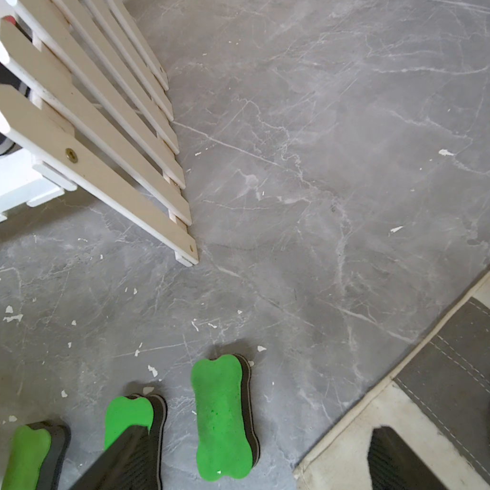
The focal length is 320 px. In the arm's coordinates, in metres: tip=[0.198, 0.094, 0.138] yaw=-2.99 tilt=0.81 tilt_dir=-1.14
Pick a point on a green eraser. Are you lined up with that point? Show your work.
Green eraser: pixel (229, 447)
Going straight down, the gripper lands at: (309, 403)
Error right in the picture ≈ -0.049 m
Error up in the picture ≈ -0.025 m
Picture right, in the arm's axes = (cos(yaw), sin(yaw)) = (cos(-2.99), sin(-2.99)) = (-0.989, -0.151)
Picture up, in the arm's axes = (-sin(yaw), cos(yaw)) = (0.151, -0.989)
Move = error right × picture right + error up × picture up = -0.049 × (-0.989, -0.151) + (-0.025) × (0.151, -0.989) = (0.045, 0.032) m
Target = tip + move = (0.198, 0.094) + (0.045, 0.032) = (0.243, 0.126) m
Distance to move = √(0.045² + 0.032²) = 0.055 m
Lined up (within 0.02 m)? 0.055 ≥ 0.02, so no
